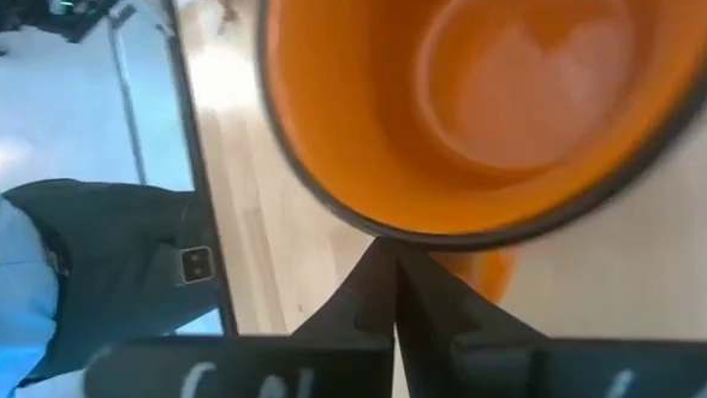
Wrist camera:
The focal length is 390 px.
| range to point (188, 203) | 54 cm |
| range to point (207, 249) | 51 cm |
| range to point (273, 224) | 46 cm |
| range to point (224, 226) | 51 cm |
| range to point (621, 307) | 27 cm |
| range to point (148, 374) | 4 cm |
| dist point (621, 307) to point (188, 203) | 50 cm |
